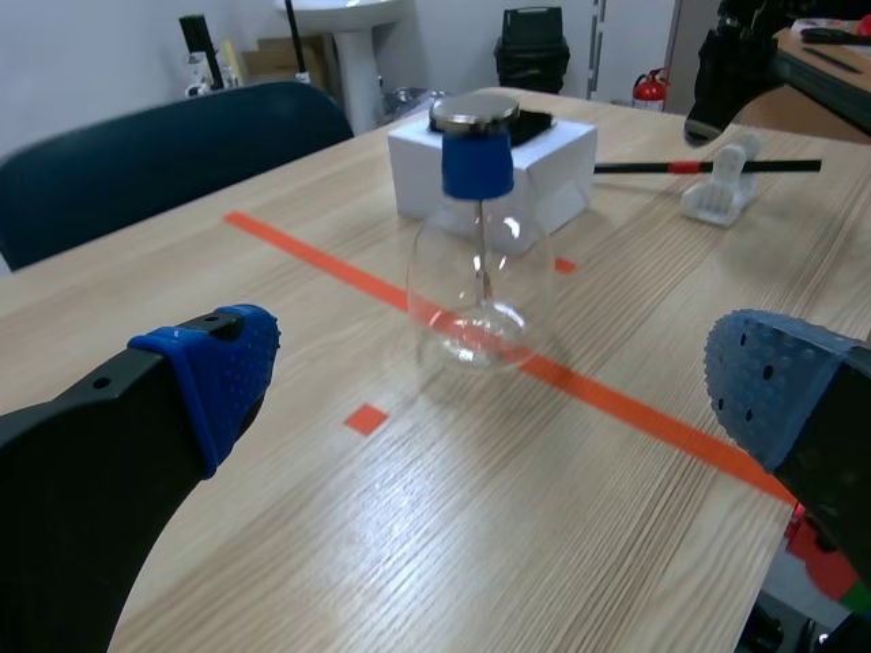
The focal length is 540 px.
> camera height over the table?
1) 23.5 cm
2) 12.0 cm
1) 23.5 cm
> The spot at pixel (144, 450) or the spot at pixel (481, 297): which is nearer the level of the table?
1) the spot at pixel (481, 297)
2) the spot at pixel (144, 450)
1) the spot at pixel (481, 297)
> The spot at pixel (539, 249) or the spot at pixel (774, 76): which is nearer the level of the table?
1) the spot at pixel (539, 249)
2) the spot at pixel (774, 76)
1) the spot at pixel (539, 249)
